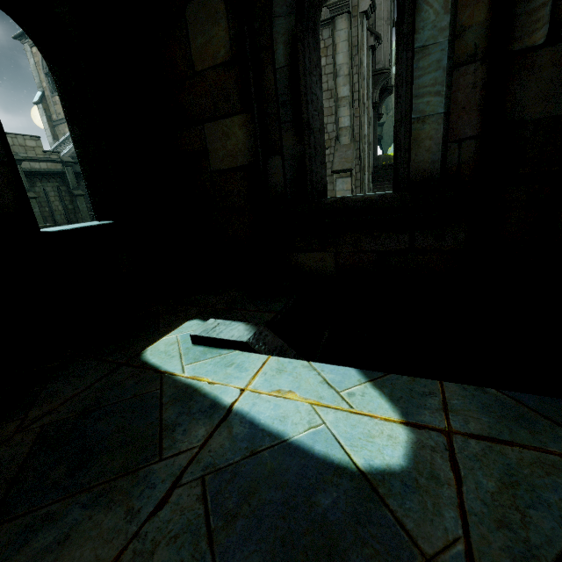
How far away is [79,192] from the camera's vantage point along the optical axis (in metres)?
19.1

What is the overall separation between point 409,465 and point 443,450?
0.52 ft

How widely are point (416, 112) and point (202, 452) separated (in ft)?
8.57

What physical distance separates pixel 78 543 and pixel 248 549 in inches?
21.6

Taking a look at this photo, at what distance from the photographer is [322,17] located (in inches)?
472

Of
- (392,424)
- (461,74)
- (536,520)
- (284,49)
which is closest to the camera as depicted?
(536,520)

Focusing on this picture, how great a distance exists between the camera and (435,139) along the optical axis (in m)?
2.16

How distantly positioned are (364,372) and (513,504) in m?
0.74

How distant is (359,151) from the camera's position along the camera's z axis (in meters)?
13.0

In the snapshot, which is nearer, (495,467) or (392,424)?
(495,467)

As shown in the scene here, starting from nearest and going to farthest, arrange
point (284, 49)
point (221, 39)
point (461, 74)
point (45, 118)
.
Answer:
point (461, 74), point (284, 49), point (221, 39), point (45, 118)

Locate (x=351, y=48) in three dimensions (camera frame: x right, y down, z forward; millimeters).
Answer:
(2970, -9757, 11805)

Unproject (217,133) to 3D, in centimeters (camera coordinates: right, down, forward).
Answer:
(-66, -154, 293)

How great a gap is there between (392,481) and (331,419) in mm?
333

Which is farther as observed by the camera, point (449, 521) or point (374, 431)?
point (374, 431)

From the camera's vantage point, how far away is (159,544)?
2.81ft

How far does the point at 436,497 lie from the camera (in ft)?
2.97

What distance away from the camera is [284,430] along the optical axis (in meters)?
1.22

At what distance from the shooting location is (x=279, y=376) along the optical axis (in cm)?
158

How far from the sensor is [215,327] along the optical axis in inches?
81.8

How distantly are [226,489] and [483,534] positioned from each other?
793mm

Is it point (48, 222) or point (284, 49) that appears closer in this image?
point (284, 49)

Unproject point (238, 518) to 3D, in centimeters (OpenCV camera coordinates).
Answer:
(-14, 76, 90)
